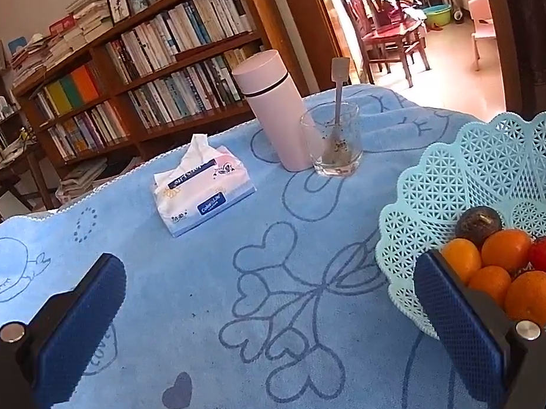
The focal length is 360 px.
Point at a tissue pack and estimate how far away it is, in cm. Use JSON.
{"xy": [203, 193], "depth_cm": 45.6}
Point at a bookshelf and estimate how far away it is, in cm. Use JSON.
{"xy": [157, 56], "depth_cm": 150.0}
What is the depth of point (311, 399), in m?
0.215
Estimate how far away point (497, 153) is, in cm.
29.2
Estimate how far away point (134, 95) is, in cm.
164.2
